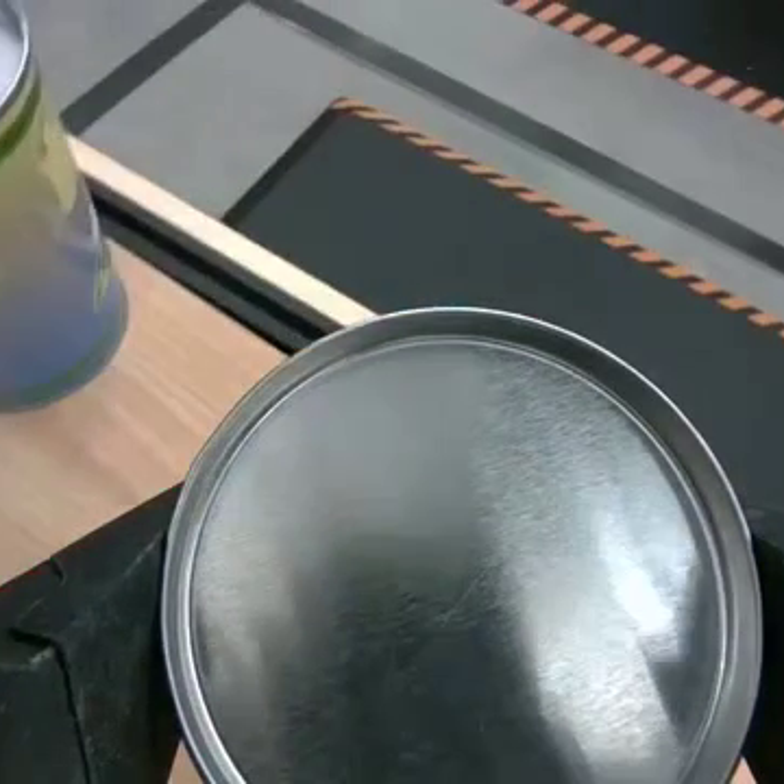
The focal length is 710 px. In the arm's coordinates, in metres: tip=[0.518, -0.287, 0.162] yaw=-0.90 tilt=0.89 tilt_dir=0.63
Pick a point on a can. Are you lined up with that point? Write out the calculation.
Can: pixel (462, 554)
Where the gripper would land, going straight down: (468, 506)
Gap right in the image ≈ -0.004 m
Gap up in the image ≈ -0.013 m
Image right, in the arm's axes = (cos(yaw), sin(yaw)) = (cos(-0.90), sin(-0.90)) = (0.622, -0.783)
Image up, in the arm's axes = (-sin(yaw), cos(yaw)) = (0.783, 0.622)
Move = gap right * image right + gap up * image up = -0.004 * (0.622, -0.783) + (-0.013) * (0.783, 0.622) = (-0.013, -0.005) m
Target = tip + move = (0.518, -0.287) + (-0.013, -0.005) = (0.505, -0.292) m
Length of the move = sqrt((-0.013)^2 + (-0.005)^2) = 0.014 m
Lined up (within 0.02 m)? 0.014 < 0.02, so yes
